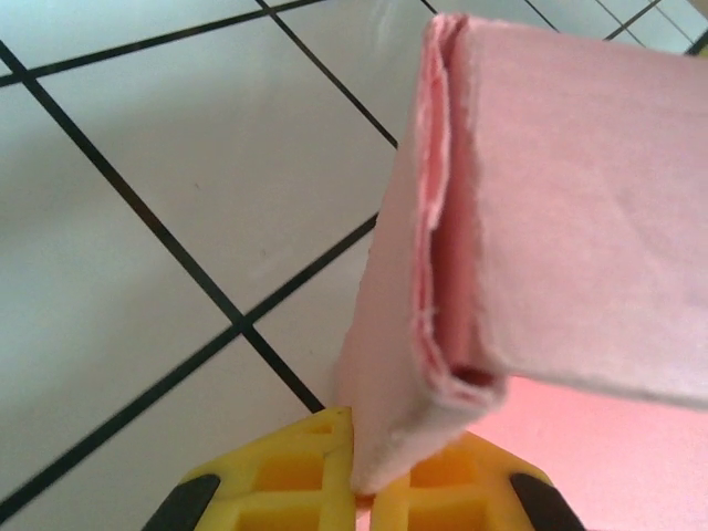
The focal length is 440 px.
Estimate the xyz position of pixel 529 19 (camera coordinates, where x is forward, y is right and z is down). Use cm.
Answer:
(28.7, 11.7, -16.5)

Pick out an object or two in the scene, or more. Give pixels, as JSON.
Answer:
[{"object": "paper box", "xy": [575, 166]}]

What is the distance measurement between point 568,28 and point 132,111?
0.302m

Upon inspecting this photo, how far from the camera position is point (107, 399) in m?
0.104

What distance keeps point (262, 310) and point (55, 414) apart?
55mm

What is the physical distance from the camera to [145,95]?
0.144 m

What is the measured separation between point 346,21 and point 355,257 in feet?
0.414

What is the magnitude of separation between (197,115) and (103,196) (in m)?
0.044

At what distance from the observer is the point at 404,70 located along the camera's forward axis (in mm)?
207

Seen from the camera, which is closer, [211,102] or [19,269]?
[19,269]

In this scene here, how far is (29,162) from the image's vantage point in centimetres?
12.0

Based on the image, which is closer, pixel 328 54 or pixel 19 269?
pixel 19 269

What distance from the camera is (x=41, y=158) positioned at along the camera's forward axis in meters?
0.122

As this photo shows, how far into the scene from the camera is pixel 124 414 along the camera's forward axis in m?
0.104

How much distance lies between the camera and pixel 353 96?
18.5 cm

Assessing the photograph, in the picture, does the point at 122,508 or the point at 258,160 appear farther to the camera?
the point at 258,160

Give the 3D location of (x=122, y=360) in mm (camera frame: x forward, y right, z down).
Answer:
(109, -57, 23)

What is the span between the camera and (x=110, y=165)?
0.129m
